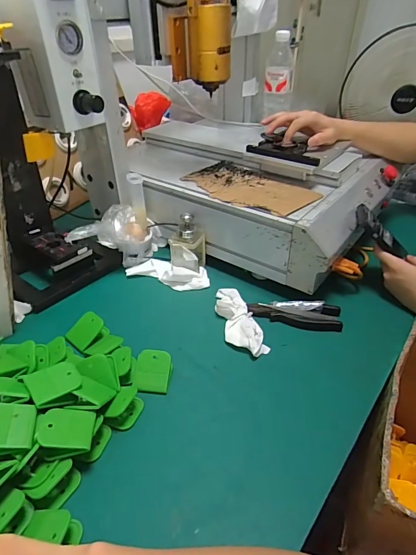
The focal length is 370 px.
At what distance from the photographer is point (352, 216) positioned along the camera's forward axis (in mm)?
625

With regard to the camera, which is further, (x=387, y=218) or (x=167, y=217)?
(x=387, y=218)

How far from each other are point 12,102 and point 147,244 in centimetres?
33.1

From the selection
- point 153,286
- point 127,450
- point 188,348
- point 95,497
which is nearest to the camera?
point 95,497

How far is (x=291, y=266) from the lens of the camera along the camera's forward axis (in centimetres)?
60.4

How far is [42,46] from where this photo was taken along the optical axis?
0.535m

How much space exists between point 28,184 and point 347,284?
616 mm

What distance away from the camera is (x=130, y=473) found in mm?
408

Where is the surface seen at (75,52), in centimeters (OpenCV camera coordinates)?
(-20.7, -35.0, 56.9)

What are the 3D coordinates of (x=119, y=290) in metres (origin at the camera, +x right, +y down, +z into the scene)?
(-0.164, 0.024, 0.675)

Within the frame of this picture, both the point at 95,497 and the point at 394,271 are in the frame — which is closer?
the point at 95,497

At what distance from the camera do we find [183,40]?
585 mm

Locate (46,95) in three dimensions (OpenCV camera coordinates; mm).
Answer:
(-257, -289, 582)

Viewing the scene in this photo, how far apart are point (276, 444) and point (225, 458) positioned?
0.209 feet

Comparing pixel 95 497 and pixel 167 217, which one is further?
pixel 167 217

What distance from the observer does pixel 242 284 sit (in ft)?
2.257

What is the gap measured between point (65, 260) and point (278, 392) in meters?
0.417

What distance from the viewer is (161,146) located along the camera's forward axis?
0.888m

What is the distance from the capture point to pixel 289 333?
0.576 metres

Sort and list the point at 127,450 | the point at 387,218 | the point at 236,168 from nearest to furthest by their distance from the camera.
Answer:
the point at 127,450 < the point at 236,168 < the point at 387,218

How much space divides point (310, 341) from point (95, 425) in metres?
0.327

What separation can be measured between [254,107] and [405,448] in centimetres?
86.7

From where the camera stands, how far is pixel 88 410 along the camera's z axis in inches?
16.72
